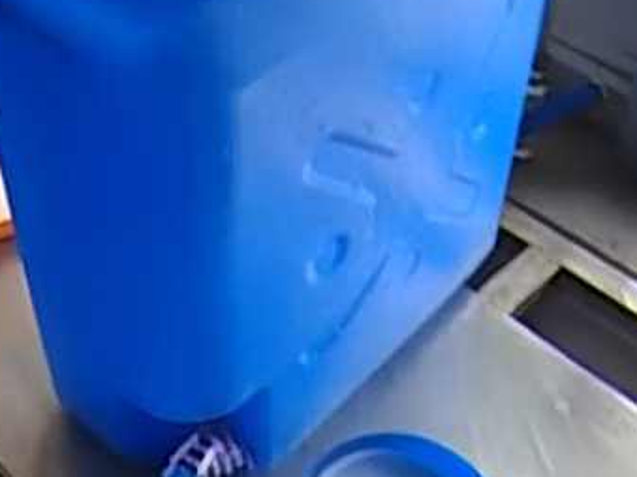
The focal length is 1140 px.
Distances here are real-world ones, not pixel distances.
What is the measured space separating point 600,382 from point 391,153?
0.952 ft

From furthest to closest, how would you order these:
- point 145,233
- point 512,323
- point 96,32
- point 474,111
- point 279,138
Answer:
point 512,323 → point 474,111 → point 145,233 → point 279,138 → point 96,32

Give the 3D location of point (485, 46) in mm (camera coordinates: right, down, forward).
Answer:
(90, -104, 618)

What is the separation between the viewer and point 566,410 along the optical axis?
0.781 meters

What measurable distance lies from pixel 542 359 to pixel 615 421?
0.062 meters

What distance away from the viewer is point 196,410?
0.612 meters

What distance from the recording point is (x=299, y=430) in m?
0.703

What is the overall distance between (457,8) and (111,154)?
0.629 feet

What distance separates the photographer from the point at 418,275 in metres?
0.701

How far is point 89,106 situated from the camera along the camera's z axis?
0.490 meters

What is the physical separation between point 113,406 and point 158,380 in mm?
66

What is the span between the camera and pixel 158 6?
1.398 feet

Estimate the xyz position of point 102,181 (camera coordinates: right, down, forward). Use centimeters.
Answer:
(-10.2, -2.7, 53.0)

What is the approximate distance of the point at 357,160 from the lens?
1.853 ft

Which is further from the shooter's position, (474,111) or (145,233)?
(474,111)

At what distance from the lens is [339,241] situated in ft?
1.954

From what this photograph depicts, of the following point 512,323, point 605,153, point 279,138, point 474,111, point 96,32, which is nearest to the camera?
point 96,32

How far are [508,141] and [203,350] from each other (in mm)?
264

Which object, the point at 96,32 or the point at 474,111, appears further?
the point at 474,111

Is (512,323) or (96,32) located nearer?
(96,32)

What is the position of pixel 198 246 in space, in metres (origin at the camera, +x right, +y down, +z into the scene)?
(-0.056, 0.004, 0.529)

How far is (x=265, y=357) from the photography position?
602 millimetres

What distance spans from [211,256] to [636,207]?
490 millimetres
